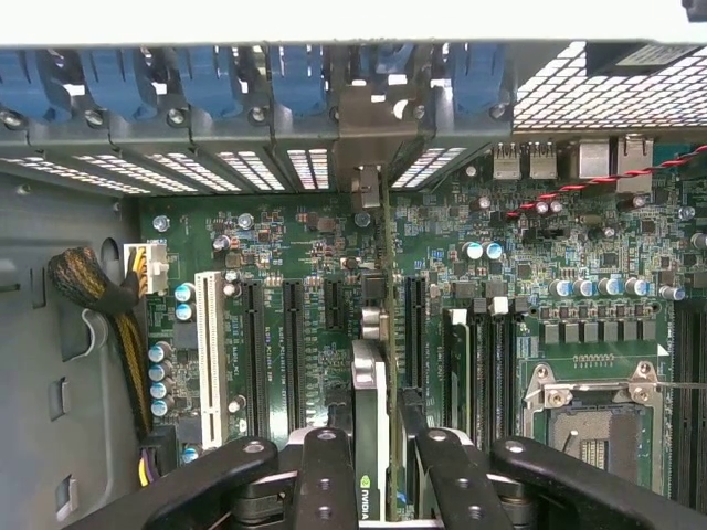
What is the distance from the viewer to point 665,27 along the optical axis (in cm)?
7.2

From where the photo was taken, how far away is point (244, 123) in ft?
0.356

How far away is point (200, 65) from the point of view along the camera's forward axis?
0.303 feet

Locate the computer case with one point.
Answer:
(66, 364)

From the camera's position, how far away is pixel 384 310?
0.547 ft

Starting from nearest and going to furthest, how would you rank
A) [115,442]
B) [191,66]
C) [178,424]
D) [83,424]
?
[191,66] < [83,424] < [115,442] < [178,424]

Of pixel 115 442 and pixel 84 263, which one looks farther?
pixel 115 442

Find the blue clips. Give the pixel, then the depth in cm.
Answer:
[211, 83], 9.5 cm

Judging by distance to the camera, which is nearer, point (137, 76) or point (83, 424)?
point (137, 76)

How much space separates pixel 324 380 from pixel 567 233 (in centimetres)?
14.5

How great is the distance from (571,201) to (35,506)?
0.260 m

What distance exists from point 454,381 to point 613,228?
11.5cm

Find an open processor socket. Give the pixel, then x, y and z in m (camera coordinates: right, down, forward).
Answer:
(591, 414), at (0.126, 0.076, 0.227)

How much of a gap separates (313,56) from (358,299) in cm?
14.2

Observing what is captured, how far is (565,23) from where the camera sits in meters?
0.070

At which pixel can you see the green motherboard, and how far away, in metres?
[551,255], 0.224 metres

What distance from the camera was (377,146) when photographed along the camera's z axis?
0.118 m

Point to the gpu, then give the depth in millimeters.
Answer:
(369, 410), 144 millimeters

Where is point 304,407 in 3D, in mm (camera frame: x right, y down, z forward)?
(-25, 70, 222)

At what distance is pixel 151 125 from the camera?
0.107 metres

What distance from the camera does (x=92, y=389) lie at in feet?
0.595

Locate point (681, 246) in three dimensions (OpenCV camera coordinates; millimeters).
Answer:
(173, -12, 227)
